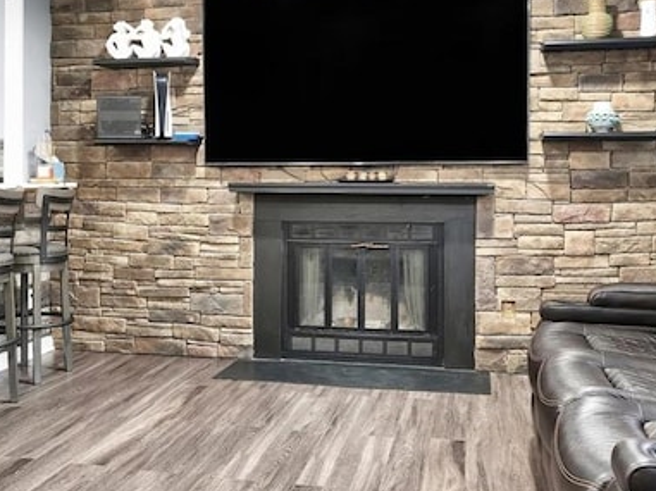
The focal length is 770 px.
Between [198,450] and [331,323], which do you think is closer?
[198,450]

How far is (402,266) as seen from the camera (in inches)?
194

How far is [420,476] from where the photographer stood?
124 inches

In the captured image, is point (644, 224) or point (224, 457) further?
point (644, 224)

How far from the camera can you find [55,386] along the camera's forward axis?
4420mm

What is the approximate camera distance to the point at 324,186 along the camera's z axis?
16.0 ft

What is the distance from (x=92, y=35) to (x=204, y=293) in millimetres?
1974

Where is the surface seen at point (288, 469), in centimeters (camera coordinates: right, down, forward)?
(-16, 91, 322)

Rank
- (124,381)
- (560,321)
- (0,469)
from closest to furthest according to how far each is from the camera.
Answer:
(0,469) → (560,321) → (124,381)

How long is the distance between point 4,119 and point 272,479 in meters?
3.52

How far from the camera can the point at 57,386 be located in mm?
4420

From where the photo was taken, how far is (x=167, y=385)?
4.54 m

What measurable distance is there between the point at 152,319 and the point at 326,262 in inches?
51.2

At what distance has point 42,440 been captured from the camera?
3.51m

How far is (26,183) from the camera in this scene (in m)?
5.08

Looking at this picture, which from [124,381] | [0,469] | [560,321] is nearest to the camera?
[0,469]

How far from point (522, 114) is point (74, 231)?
10.4 feet

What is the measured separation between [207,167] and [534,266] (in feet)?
7.29

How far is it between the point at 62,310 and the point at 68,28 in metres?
2.06

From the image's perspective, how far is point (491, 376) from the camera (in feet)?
15.6

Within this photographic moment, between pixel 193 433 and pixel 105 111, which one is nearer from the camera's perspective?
pixel 193 433

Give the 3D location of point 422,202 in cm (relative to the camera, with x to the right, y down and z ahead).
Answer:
(59, -27, 484)

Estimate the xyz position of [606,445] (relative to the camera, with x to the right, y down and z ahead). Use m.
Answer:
(0.70, 0.50, 1.99)
